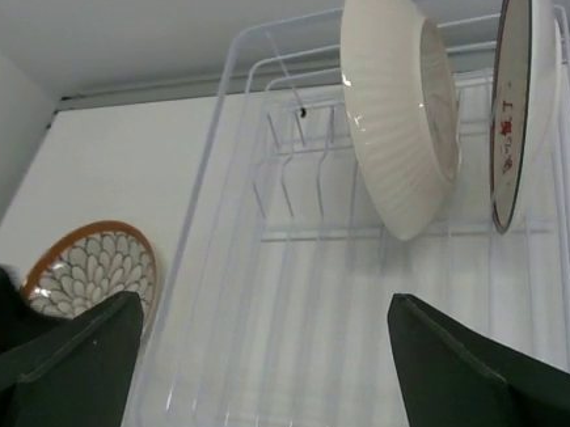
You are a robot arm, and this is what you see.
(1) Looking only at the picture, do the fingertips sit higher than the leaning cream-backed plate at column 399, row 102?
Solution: no
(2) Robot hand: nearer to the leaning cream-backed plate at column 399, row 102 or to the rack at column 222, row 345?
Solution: leaning cream-backed plate
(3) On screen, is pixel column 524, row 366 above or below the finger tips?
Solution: below
